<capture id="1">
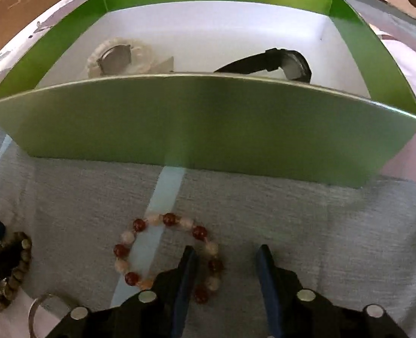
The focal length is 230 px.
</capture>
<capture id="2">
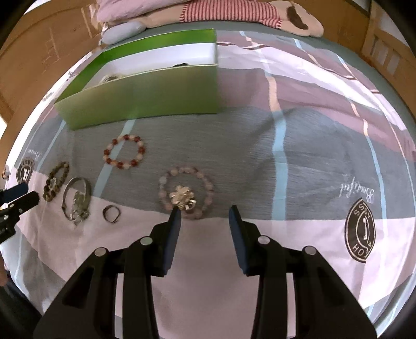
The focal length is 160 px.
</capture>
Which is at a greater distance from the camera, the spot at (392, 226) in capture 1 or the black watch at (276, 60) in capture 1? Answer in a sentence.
From the camera's viewpoint, the farther of the spot at (392, 226) in capture 1 and the black watch at (276, 60) in capture 1 is the black watch at (276, 60) in capture 1.

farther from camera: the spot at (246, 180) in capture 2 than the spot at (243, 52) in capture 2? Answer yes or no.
no

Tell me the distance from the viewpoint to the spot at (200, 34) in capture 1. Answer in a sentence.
Seen from the camera, the spot at (200, 34) in capture 1 lies at a depth of 226 mm.

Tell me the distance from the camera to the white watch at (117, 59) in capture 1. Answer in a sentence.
The range from the camera to the white watch at (117, 59) in capture 1 is 181 mm.

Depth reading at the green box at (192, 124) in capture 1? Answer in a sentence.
The distance between the lens and the green box at (192, 124) in capture 1 is 107 mm.

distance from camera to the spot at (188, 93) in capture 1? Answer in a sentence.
The spot at (188, 93) in capture 1 sits 90 mm from the camera.

